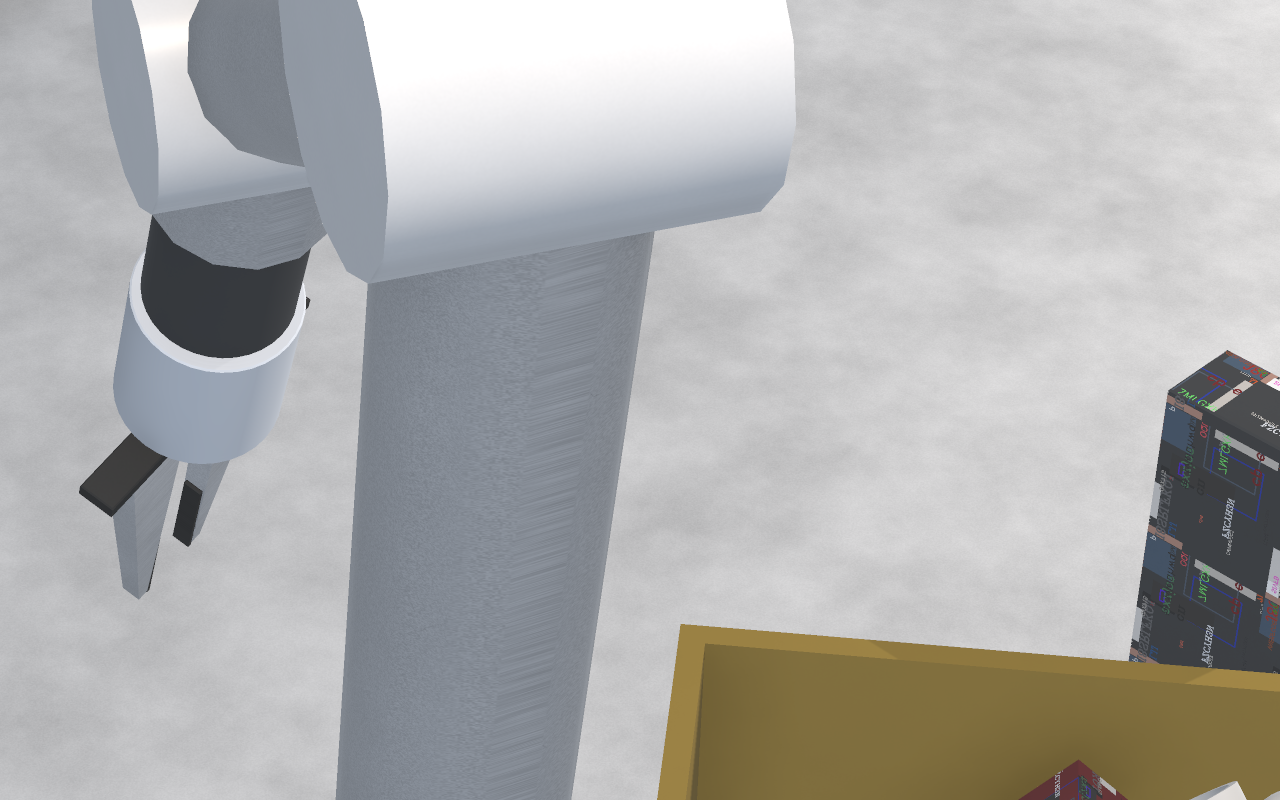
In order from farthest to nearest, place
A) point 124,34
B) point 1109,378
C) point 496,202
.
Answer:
point 1109,378, point 124,34, point 496,202

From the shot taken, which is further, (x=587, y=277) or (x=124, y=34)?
(x=124, y=34)

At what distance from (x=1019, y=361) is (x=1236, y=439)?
32.9 cm

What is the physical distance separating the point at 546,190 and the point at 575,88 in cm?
2.2

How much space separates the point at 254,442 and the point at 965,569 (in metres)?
0.471

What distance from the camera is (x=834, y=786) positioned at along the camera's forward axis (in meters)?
1.369

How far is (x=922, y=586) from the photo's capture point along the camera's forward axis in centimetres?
155.0

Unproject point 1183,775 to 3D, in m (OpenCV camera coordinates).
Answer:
(0.206, 0.142, 1.348)

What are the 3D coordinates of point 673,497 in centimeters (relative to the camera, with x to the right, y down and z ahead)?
(1.5, 4.4, 159.5)

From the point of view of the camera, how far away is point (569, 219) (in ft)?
2.335

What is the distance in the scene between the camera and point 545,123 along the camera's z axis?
2.275 ft

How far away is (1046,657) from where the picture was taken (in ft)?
4.367

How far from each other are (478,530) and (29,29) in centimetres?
116.5

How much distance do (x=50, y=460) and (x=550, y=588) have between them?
32.40 inches

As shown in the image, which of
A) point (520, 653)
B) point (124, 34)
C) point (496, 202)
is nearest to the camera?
point (496, 202)

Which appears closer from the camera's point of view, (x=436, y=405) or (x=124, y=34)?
(x=436, y=405)

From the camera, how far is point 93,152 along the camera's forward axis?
5.930 ft

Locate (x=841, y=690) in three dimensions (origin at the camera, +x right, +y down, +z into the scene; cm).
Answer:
(7.6, 10.9, 133.9)

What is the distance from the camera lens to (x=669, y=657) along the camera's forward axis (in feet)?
4.947

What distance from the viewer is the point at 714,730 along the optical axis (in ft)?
4.454

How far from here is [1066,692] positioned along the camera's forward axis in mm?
1329

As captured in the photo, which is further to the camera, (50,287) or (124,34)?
(50,287)

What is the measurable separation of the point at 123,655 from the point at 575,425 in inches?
29.80
